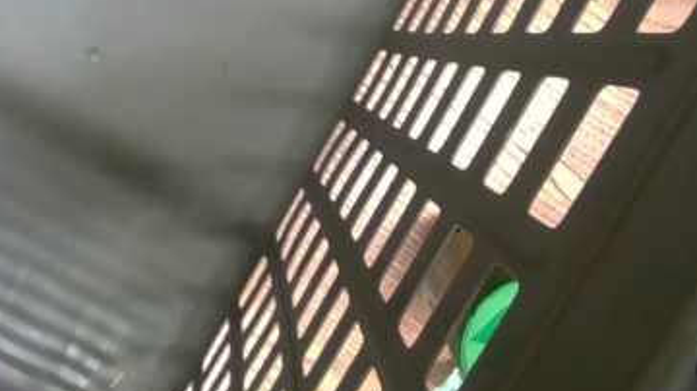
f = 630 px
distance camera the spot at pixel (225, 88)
~29 cm
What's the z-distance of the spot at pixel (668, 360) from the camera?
~7 cm
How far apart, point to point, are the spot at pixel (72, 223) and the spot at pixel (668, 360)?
~29 cm
